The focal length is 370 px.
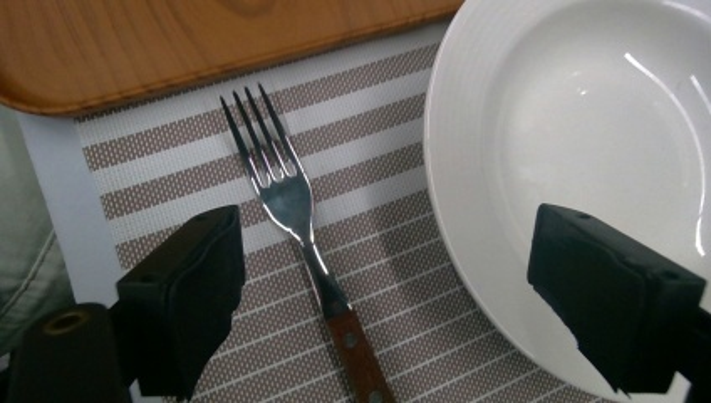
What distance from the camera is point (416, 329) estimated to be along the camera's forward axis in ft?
0.56

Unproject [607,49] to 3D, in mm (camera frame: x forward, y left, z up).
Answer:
(186, -130, 78)

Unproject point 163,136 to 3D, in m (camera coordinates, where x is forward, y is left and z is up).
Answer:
(0.163, 0.086, 0.029)

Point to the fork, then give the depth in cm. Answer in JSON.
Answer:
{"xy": [289, 210], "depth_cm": 16.6}

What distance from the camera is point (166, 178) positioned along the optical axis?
0.529 ft

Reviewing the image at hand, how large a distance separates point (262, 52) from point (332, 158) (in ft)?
0.19

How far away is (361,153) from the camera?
0.18 metres

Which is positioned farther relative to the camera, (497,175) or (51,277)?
(51,277)

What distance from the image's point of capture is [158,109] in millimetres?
163

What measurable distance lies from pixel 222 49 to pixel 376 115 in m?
0.08

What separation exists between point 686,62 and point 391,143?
0.516 ft

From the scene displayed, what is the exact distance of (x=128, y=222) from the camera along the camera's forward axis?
157 millimetres

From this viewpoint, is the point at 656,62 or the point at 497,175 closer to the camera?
the point at 497,175

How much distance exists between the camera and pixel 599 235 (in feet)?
0.25

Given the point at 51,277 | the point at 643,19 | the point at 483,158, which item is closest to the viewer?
the point at 483,158

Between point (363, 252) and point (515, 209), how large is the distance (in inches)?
2.92

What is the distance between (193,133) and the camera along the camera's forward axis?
0.17 m

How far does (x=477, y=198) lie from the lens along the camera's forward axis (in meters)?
0.15
